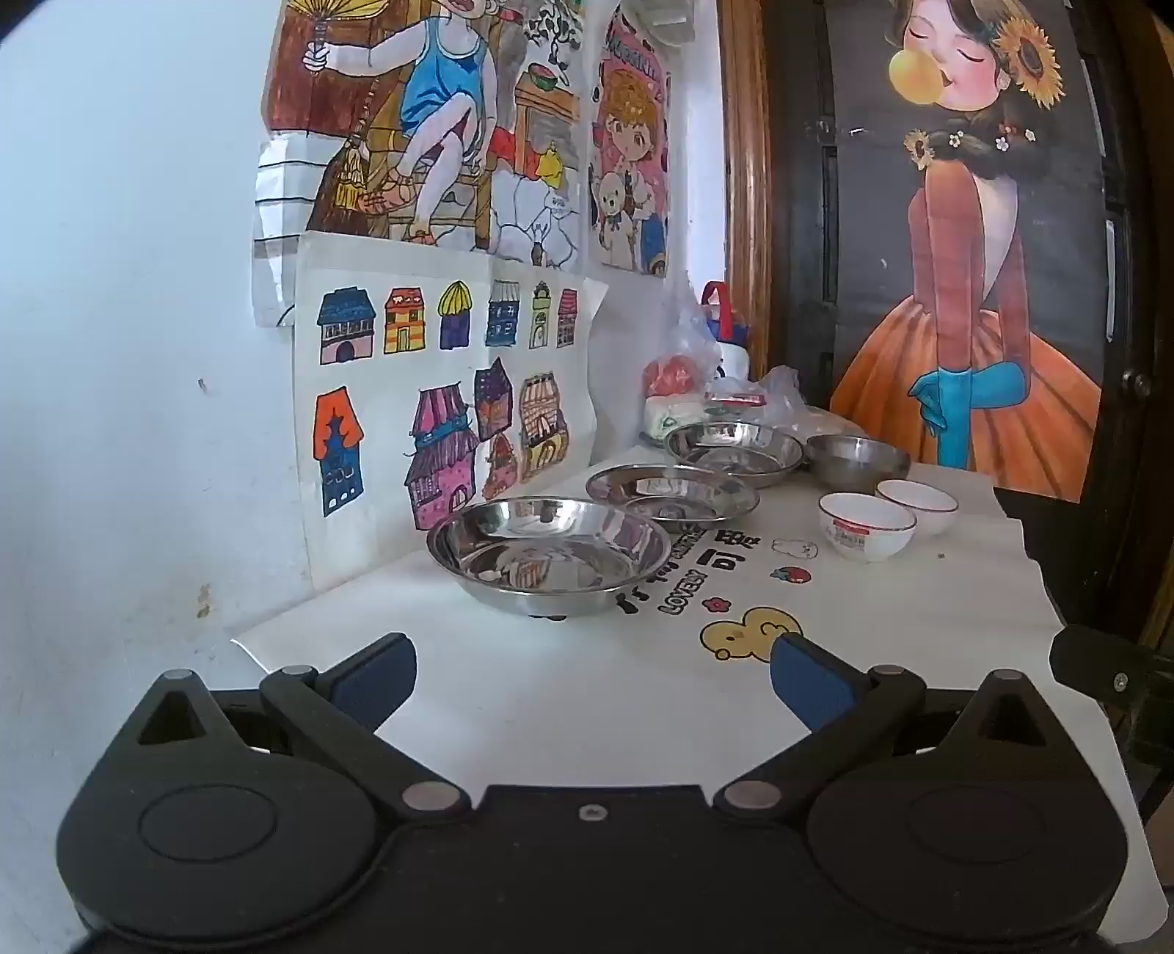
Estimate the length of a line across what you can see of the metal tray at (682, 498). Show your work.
True size ~ 15.6 cm
Opposite edges: (588, 495), (758, 503)
Size in pixels = sqrt((758 - 588)**2 + (503 - 495)**2) = 170 px
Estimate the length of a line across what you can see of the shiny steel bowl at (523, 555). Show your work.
True size ~ 14.9 cm
Opposite edges: (431, 554), (667, 560)
Size in pixels = sqrt((667 - 431)**2 + (560 - 554)**2) = 236 px
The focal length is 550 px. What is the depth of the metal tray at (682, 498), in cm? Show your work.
Distance = focal length * true size / size in pixels = 550 * 15.6 / 170 = 50.5 cm
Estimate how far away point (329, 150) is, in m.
0.26
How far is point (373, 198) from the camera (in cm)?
31.1
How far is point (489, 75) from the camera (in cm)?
36.0
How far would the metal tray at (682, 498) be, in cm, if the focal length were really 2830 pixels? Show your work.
Distance = focal length * true size / size in pixels = 2830 * 15.6 / 170 = 259.7 cm
